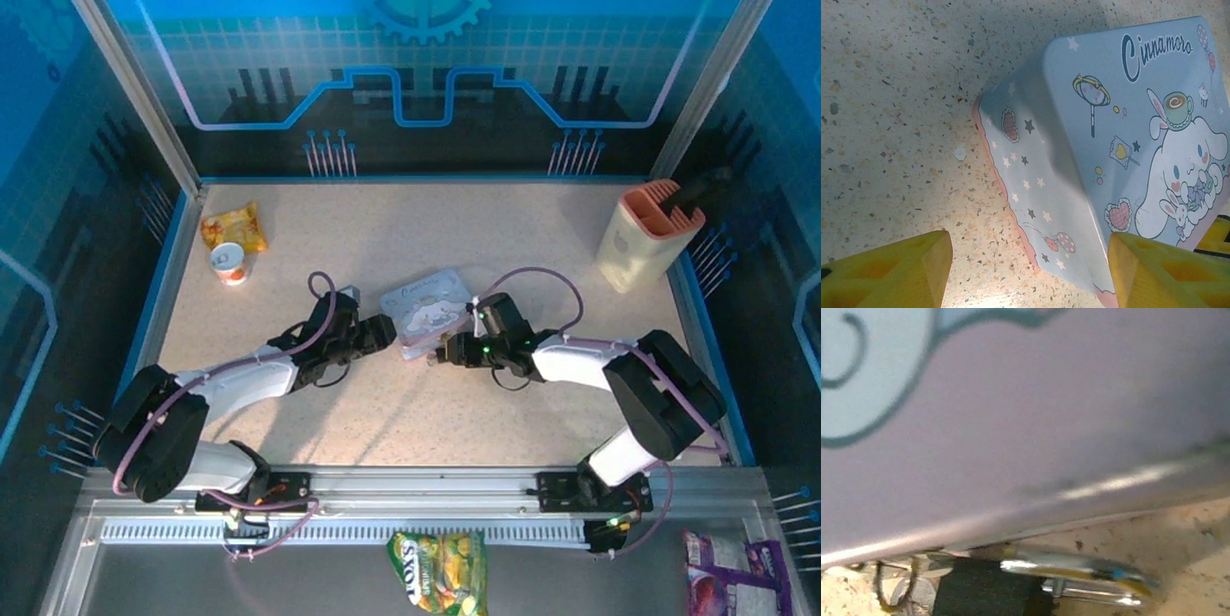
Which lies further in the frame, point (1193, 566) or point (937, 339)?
point (1193, 566)

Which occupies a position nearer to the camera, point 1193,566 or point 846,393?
point 846,393

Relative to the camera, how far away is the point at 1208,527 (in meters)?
0.09

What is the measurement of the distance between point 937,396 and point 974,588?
2.91 inches

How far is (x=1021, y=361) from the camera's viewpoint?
0.04 meters

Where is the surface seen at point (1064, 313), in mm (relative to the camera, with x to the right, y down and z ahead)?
(3, -11, 33)

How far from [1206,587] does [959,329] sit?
0.08 m

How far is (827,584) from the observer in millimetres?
158

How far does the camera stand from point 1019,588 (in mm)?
101

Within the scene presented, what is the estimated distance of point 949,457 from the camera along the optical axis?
0.04 metres

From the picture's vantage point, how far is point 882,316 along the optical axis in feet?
0.14

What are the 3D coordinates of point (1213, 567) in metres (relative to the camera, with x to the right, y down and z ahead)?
(0.040, 0.022, 0.093)

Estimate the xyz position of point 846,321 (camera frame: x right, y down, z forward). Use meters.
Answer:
(-0.017, -0.013, 0.046)

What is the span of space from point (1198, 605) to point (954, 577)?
0.180ft

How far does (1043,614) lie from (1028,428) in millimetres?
82

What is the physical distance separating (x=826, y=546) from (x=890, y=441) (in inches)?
0.47

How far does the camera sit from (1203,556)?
0.310ft

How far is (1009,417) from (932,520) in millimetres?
10

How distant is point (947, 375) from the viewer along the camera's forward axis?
3.8 centimetres

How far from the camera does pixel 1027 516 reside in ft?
0.11
